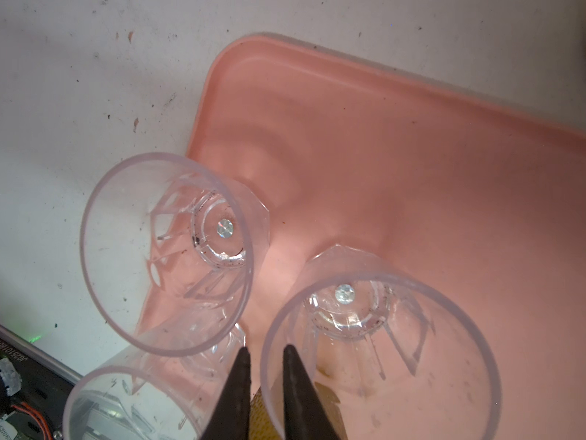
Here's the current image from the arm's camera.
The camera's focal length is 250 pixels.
Give me the range from the camera to the point at 346,218. Give it in cm. No need to be exact. Write numbers in words.
Answer:
eighteen centimetres
The point at 280,206 is how far from the camera, in cm? No need to be exact. Write numbers in words.
Answer:
nineteen centimetres
How far from the camera would you say the point at 497,222 is, in cm? No need to be exact. Write numbers in words.
Answer:
seventeen centimetres
What depth does the camera see the point at 194,147 at, in cm? No need to be exact. Write numbers in words.
Answer:
eighteen centimetres
Give me the range from the camera to the point at 313,420. Give it in cm. No need to be exact. Write numbers in words.
Answer:
six centimetres
